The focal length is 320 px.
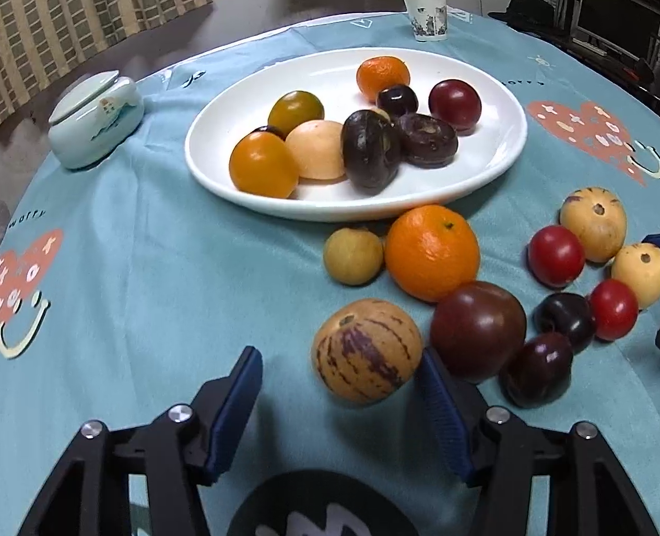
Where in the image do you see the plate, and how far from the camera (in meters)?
[506,157], 0.148 meters

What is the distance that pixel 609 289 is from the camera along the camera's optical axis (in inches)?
4.22

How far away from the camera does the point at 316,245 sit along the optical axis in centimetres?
16.9

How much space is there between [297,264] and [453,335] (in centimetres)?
8.9

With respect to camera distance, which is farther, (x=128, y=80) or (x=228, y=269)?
(x=128, y=80)

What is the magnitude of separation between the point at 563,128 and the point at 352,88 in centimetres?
20.7

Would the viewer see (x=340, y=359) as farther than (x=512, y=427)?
Yes

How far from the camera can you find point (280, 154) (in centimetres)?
16.5

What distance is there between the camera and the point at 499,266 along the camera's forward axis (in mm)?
148

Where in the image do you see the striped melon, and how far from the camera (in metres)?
(366, 350), 0.099 metres

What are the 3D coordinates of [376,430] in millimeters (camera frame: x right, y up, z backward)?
(18, -63, -112)

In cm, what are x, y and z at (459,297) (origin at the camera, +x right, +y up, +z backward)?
(4.7, -1.1, -11.1)

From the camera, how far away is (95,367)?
0.448 feet

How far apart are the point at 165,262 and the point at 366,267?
4.75 inches

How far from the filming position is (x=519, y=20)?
2.524ft

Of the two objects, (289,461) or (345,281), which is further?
(345,281)

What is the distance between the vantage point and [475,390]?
8.5cm

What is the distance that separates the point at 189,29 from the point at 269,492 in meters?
1.120

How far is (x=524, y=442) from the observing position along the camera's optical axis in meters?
0.060
